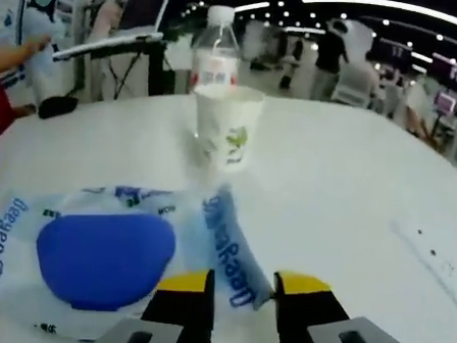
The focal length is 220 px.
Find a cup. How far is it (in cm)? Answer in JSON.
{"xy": [229, 108], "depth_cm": 18.1}
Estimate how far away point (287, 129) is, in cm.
35.9
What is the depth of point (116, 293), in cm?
9.1
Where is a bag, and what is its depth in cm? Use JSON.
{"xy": [210, 241], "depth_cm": 13.4}
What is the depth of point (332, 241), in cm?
16.4
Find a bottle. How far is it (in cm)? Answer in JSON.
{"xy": [216, 47], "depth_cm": 21.7}
